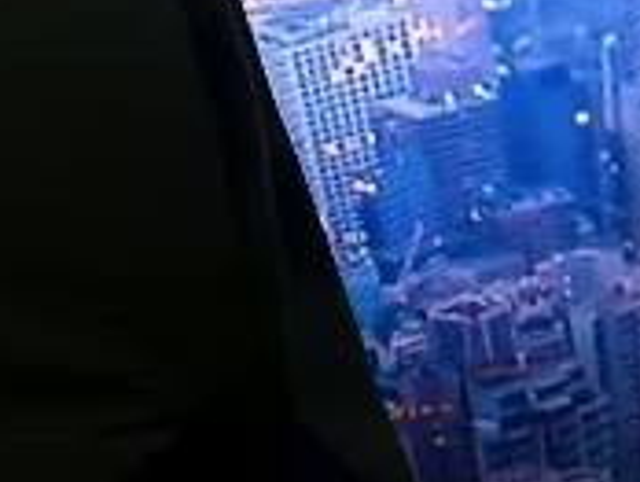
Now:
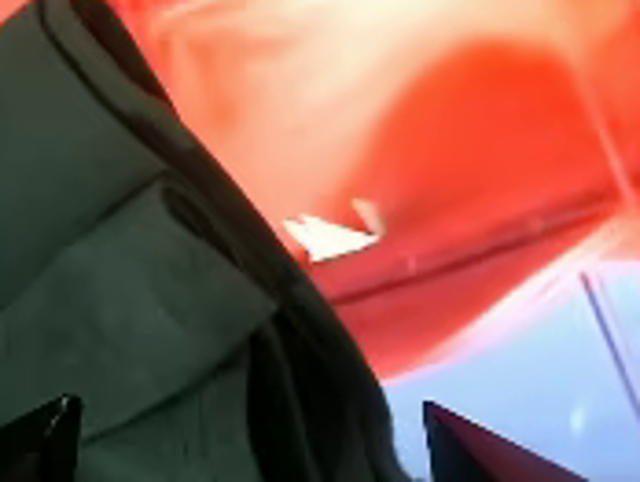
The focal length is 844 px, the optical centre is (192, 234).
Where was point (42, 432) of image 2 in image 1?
on the gripper
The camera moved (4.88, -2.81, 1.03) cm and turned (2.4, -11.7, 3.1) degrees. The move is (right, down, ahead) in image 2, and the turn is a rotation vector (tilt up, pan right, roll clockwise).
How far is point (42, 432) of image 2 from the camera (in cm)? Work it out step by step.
Same point in image 1: it moves with the camera, so can't triangulate
Depth by eye ≈ 14.0 cm
